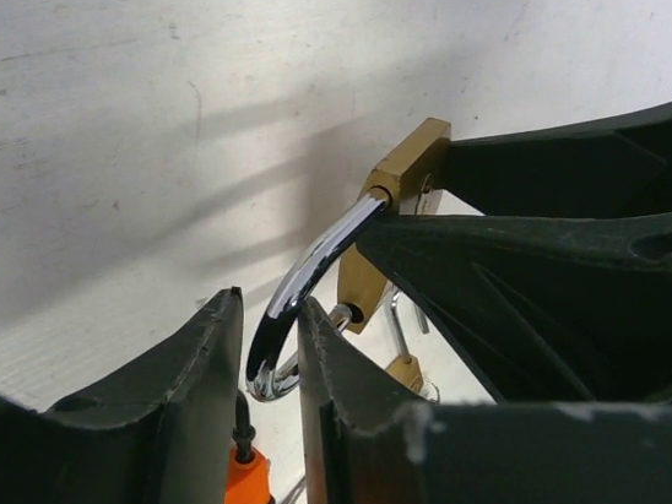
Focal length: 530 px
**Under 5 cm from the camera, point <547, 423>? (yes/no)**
yes

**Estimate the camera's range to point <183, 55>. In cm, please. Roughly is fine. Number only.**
15

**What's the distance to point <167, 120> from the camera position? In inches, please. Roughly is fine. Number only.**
6

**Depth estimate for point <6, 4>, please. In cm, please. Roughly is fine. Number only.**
12

